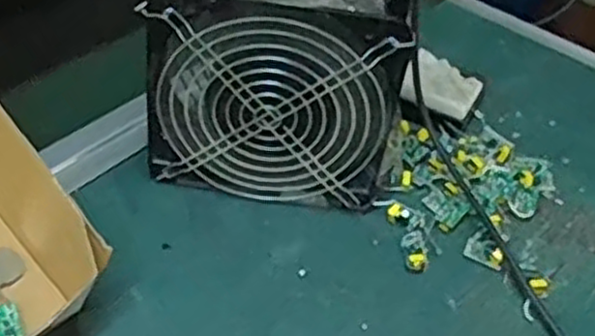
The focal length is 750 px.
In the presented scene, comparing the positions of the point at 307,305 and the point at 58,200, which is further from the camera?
the point at 307,305

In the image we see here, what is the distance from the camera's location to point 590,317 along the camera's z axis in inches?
18.29

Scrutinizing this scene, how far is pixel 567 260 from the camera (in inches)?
19.63

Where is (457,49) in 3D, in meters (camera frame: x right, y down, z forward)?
(0.147, -0.109, 0.697)

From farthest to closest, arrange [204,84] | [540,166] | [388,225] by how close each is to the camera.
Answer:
1. [540,166]
2. [388,225]
3. [204,84]

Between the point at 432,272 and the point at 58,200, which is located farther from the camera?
the point at 432,272

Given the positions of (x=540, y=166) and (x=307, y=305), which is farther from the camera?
(x=540, y=166)

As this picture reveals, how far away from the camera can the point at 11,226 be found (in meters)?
0.434

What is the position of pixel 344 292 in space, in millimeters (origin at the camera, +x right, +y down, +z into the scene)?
(28, 75, 455)

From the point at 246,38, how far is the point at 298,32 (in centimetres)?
3.0

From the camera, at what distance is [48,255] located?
0.419 metres

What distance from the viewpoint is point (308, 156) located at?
18.47 inches

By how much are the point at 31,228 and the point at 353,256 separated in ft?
0.642

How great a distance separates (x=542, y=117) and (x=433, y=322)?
22.8 centimetres

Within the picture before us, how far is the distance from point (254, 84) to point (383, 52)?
0.252 ft

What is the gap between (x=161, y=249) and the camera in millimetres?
463

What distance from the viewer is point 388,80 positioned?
433 mm

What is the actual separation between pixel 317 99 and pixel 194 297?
0.451 feet

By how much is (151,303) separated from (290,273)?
8.6cm

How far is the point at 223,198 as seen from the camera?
1.634ft

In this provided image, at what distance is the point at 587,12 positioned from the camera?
0.870 m

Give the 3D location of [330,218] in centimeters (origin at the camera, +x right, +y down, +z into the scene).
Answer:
(2.2, 3.3, 49.5)

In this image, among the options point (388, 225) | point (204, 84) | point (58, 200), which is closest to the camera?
point (58, 200)
